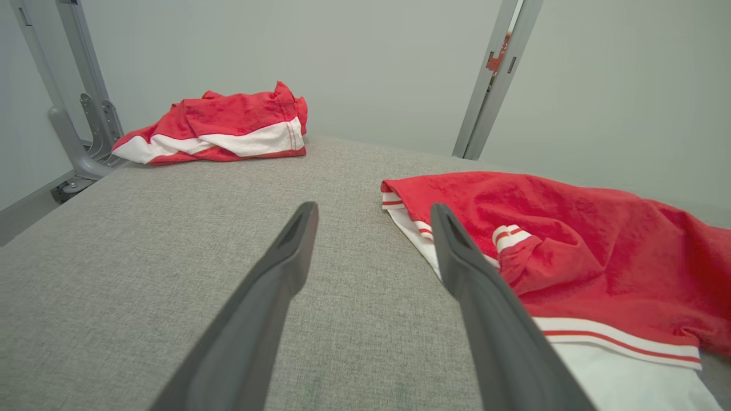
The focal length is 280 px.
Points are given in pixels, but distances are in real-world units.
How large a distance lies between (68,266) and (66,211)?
0.288ft

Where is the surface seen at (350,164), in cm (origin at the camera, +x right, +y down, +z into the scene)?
(-1.9, -4.0, 35.9)

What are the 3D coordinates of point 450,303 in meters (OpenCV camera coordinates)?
(0.064, 0.081, 0.206)

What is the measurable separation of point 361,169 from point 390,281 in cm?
17.1

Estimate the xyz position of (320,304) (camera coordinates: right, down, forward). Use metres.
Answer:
(-0.031, 0.076, 0.194)

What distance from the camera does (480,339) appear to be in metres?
0.065

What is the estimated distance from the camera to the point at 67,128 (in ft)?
2.145

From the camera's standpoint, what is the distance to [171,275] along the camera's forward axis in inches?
7.85

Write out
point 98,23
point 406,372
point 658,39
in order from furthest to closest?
point 98,23 → point 658,39 → point 406,372

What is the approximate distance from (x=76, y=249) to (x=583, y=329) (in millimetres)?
391

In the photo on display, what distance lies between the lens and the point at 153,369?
0.153 meters

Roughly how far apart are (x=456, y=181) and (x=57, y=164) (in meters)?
0.947

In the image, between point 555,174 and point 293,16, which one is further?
point 555,174

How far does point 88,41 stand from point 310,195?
0.844 metres

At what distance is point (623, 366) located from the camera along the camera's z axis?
0.180m

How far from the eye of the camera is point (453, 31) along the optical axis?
1.943ft

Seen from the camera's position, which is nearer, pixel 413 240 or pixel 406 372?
pixel 406 372

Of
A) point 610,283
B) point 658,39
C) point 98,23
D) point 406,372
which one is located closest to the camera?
point 406,372

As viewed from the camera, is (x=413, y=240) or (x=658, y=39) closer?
(x=413, y=240)

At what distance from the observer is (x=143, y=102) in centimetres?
74.8

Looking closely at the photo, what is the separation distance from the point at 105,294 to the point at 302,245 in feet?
0.636

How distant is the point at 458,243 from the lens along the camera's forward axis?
0.084m

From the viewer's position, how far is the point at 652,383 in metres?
0.172
